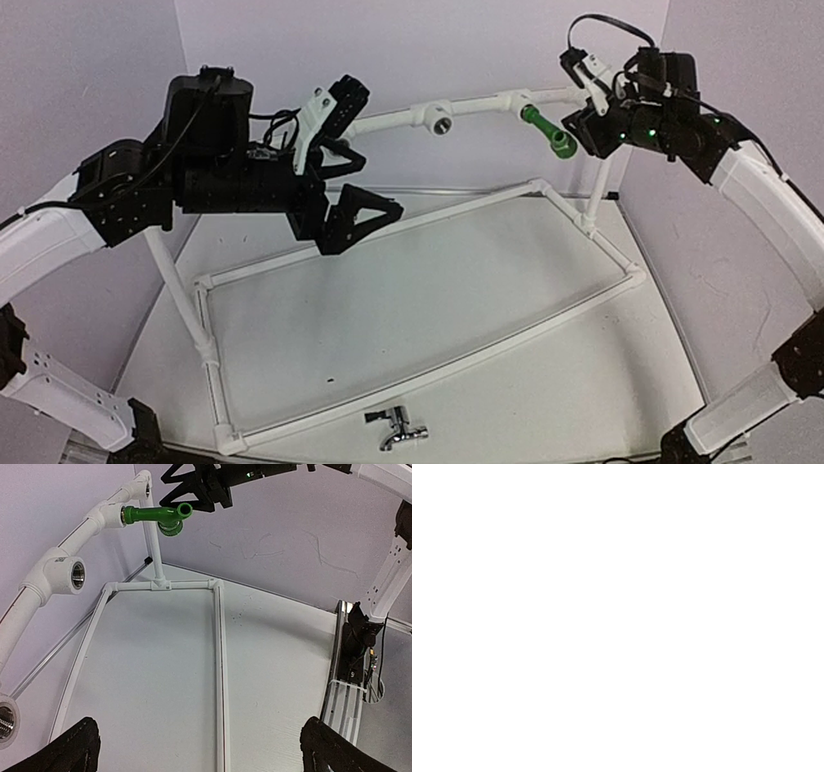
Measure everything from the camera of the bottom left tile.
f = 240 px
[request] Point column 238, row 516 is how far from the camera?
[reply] ~66.3 cm
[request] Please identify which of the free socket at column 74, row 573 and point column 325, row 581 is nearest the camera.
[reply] the free socket at column 74, row 573
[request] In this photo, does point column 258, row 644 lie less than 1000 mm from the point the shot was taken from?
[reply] yes
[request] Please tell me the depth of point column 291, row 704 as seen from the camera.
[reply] ~48.8 cm
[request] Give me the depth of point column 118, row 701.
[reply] ~50.6 cm
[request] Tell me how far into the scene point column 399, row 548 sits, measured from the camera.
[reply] ~34.4 cm
